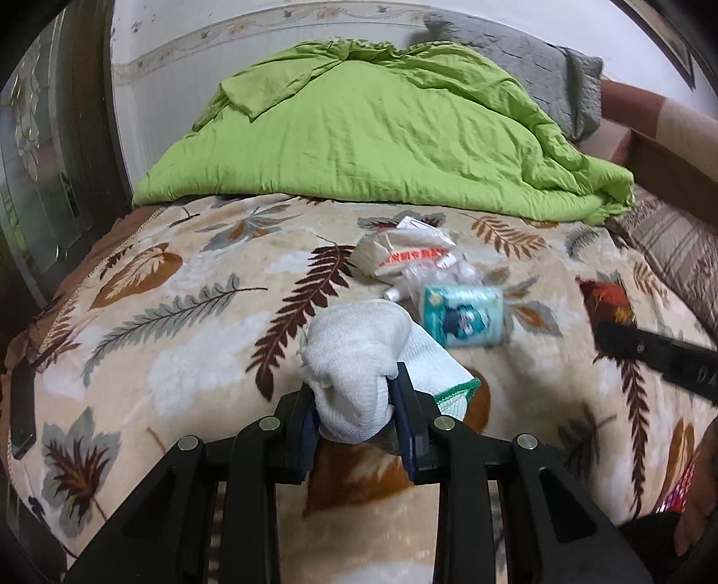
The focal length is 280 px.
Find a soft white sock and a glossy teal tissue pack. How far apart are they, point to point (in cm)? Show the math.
Soft white sock: at (359, 360), depth ≈ 8.6 cm
Glossy teal tissue pack: at (462, 315), depth ≈ 22.6 cm
Offset across the image ≈ 9.0 cm
Depth offset = 22.6 - 8.6 = 14.0 cm
Straight-line distance = sqrt(offset across the image^2 + depth offset^2) = sqrt(9.0^2 + 14.0^2) = 16.6 cm
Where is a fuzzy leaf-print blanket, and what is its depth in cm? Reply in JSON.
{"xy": [180, 315], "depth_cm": 25.7}
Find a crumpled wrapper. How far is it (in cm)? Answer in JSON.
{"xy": [395, 256], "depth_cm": 27.8}
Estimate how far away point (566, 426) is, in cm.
16.0
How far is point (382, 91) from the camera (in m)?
0.511
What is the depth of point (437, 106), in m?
0.524
